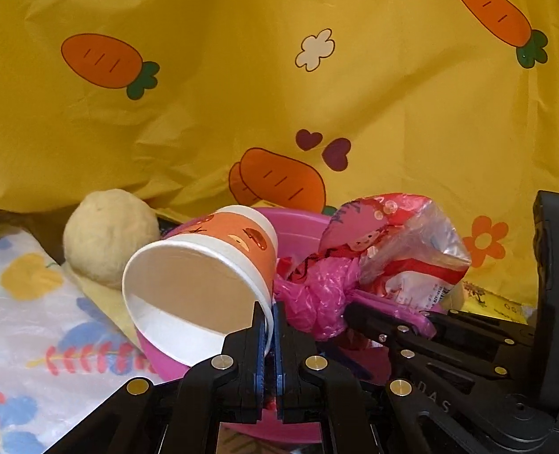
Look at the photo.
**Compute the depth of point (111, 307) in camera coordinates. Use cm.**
28.2

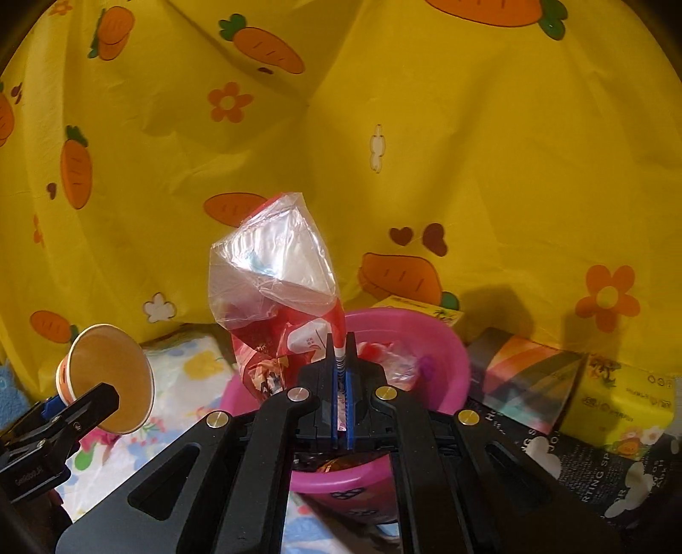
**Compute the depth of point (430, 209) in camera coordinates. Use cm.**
32.9

